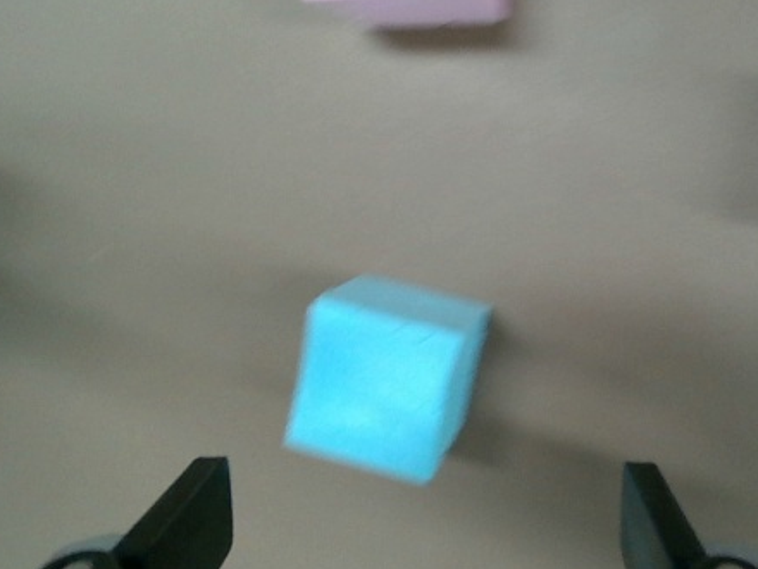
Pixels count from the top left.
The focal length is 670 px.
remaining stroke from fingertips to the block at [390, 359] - 3.6 in
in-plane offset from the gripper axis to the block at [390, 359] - Left by 0.8 in, up by 0.1 in
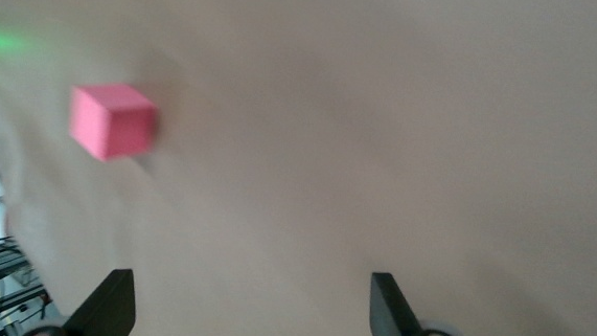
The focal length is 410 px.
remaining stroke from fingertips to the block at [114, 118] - 9.3 in
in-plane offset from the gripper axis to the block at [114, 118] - Left by 5.9 in, up by 1.9 in
